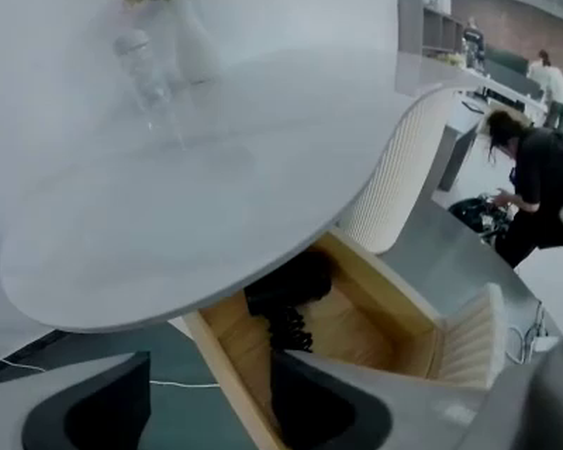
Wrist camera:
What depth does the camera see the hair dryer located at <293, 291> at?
approx. 28.0cm
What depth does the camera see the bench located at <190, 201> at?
approx. 14.3cm
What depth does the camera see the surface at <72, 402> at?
approx. 3.0cm
